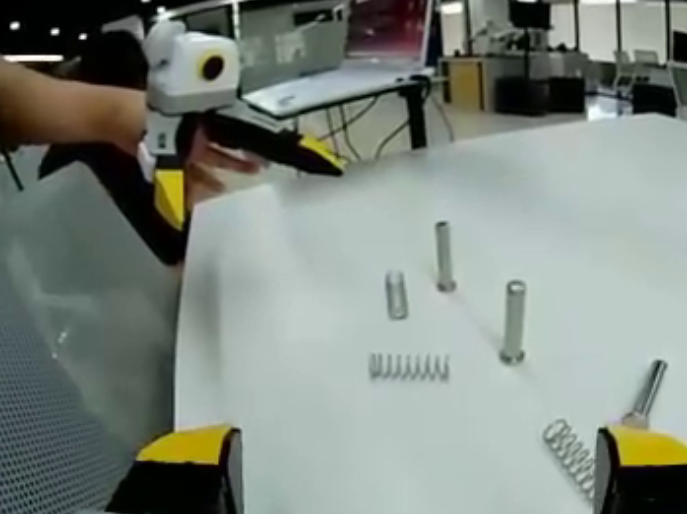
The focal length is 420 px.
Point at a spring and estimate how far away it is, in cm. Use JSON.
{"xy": [384, 367], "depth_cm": 27.3}
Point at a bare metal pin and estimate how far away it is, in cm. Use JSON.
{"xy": [516, 294], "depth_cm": 23.7}
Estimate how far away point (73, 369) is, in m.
0.205
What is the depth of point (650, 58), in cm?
423.4
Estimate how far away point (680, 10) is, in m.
3.844
